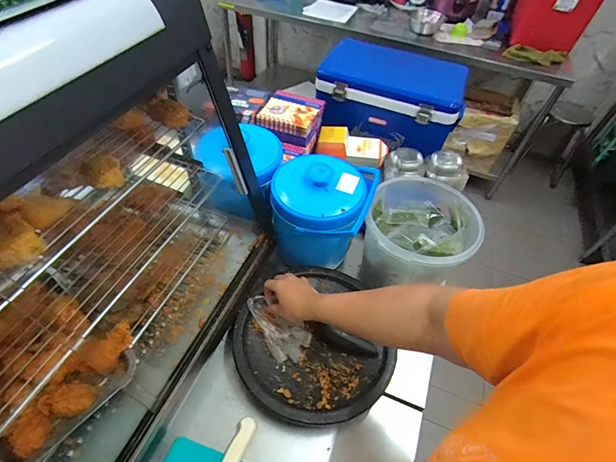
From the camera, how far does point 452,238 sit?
2.602 ft

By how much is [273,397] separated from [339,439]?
158 millimetres

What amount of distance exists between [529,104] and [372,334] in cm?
239.8

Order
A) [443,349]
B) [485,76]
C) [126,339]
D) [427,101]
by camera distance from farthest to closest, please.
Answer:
[485,76], [427,101], [126,339], [443,349]

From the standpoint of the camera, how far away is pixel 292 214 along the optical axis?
0.772 metres

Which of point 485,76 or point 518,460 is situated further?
point 485,76

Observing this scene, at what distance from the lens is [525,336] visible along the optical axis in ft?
1.054

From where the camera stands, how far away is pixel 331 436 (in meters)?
0.704

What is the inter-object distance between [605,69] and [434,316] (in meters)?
2.383

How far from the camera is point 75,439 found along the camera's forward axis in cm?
55.9

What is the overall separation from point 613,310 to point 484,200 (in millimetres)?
2259

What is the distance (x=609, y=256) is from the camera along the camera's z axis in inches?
76.28

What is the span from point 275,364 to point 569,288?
57.3 centimetres

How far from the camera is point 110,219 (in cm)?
73.7

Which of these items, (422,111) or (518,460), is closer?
(518,460)

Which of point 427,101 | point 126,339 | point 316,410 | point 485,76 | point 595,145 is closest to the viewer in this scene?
point 126,339

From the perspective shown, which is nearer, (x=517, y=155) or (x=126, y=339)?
(x=126, y=339)

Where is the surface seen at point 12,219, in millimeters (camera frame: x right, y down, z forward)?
(-354, -14, 419)

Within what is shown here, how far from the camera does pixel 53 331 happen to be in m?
0.578

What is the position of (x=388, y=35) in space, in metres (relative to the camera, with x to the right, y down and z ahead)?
(0.428, -1.046, 1.922)

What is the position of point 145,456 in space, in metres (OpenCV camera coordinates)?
(-0.277, 0.384, 0.596)

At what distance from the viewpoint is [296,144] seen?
117.1 centimetres

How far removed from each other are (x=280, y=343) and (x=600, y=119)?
8.108 feet
